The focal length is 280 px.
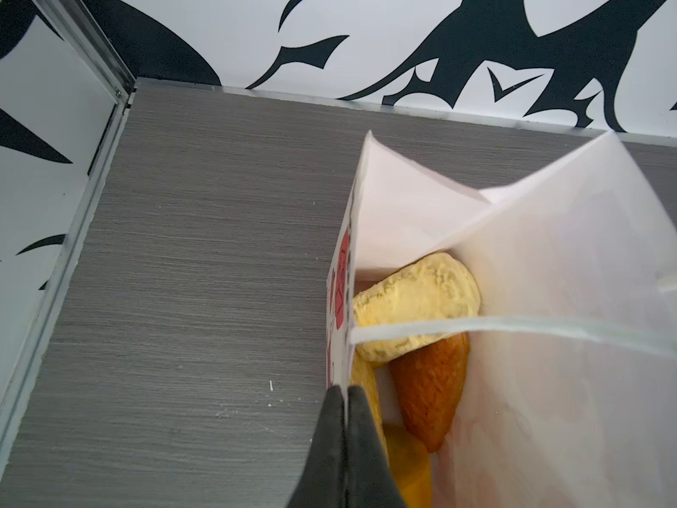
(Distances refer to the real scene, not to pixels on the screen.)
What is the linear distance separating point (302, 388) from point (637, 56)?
1.949ft

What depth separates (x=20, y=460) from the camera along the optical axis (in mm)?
288

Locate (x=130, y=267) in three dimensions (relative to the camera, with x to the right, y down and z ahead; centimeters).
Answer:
(-25.0, 1.5, 34.4)

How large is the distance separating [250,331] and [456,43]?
43.8 cm

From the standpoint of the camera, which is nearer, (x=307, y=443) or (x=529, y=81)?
(x=307, y=443)

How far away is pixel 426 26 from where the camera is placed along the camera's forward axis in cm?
35.4

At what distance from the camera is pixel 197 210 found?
0.370m

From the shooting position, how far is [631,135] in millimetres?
478

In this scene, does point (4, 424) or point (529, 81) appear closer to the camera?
point (4, 424)

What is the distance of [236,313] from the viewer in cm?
33.8

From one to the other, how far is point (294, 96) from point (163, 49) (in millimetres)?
194

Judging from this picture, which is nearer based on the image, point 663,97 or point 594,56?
point 594,56

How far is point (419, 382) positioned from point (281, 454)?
0.167 m

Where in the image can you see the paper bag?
[563, 263]

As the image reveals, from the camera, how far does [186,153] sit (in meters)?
0.391

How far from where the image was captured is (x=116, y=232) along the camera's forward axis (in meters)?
0.354

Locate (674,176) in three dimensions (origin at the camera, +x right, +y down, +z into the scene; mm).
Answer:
(540, -116, 442)

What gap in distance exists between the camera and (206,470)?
295mm
